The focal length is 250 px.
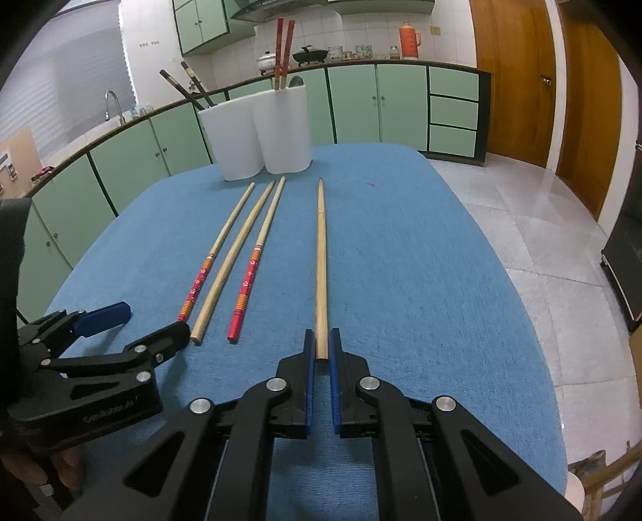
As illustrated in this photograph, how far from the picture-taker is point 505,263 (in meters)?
0.788

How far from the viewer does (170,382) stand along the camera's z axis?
0.121m

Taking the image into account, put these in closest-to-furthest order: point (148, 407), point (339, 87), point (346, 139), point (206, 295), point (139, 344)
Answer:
1. point (148, 407)
2. point (139, 344)
3. point (206, 295)
4. point (339, 87)
5. point (346, 139)

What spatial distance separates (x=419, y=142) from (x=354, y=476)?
1.936m

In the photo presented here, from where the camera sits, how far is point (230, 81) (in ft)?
6.410

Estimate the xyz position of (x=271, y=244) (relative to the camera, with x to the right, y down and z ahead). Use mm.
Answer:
(-41, -24, 203)

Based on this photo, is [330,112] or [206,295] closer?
[206,295]

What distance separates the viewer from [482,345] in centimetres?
11.3

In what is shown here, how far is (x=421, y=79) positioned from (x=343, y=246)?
1754 mm

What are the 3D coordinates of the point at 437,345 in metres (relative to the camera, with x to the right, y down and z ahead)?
(0.063, 0.039, 0.119)

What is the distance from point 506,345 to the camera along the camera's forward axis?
109 mm

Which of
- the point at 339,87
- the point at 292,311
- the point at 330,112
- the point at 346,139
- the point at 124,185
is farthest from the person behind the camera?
the point at 346,139

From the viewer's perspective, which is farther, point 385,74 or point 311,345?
point 385,74

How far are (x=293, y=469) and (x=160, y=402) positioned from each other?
6.6 cm

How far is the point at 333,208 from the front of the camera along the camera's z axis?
0.232 meters

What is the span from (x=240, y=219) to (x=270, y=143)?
0.126m

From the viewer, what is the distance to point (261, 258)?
192 millimetres

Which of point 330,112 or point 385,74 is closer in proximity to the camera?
point 385,74

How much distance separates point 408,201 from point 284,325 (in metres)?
0.172

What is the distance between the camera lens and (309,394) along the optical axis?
0.076 m

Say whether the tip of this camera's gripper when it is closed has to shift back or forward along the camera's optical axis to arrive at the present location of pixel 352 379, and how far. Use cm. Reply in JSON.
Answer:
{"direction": "back", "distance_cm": 4.7}

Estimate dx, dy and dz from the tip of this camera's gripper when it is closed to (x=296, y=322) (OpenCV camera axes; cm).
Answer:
(-1.6, -0.7, 1.5)

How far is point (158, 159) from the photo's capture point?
48.13 inches

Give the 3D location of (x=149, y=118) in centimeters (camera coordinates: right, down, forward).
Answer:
(-109.0, -99.0, 104.4)

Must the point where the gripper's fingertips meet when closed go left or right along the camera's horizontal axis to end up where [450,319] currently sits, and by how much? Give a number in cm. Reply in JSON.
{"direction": "right", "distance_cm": 7.5}

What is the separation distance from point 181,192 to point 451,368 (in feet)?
1.423

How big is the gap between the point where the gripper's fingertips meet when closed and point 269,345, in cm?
3.2
